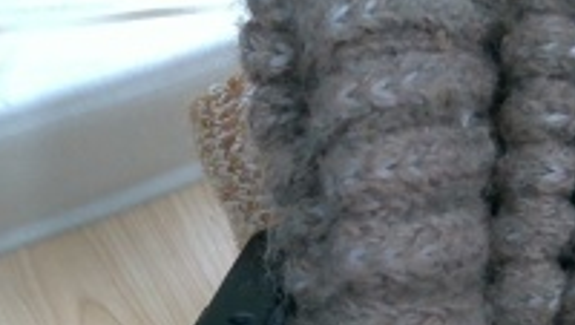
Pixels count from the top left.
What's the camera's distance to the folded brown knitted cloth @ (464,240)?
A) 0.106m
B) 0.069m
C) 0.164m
B
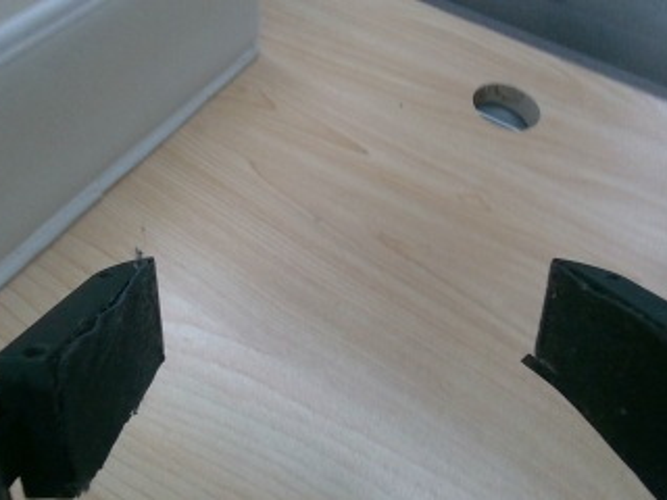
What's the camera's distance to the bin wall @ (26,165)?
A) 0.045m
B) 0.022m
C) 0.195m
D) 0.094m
C
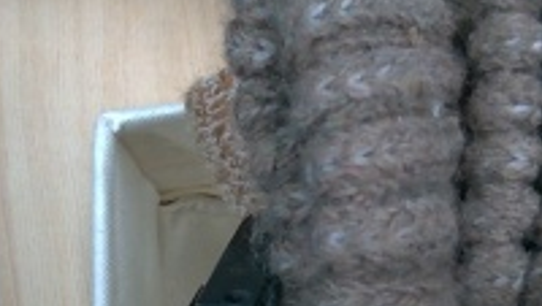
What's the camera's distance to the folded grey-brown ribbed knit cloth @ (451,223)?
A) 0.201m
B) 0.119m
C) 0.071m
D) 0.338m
C
